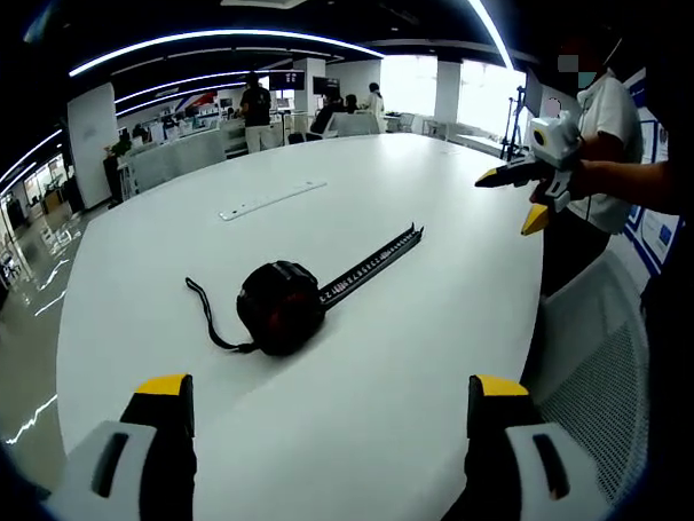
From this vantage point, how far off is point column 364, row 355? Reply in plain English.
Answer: Judging by eye, point column 364, row 355 is 0.243m from the camera.
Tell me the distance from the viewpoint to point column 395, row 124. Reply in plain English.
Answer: The range from the camera to point column 395, row 124 is 5.061m.
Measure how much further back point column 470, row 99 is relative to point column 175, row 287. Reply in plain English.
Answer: Point column 470, row 99 sits deeper in the scene than point column 175, row 287, by 3.777m.
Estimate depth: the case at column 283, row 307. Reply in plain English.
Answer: The z-distance from the camera to the case at column 283, row 307 is 0.215m.
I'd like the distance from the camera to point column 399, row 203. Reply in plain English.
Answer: From where the picture was taken, point column 399, row 203 is about 0.563m away.
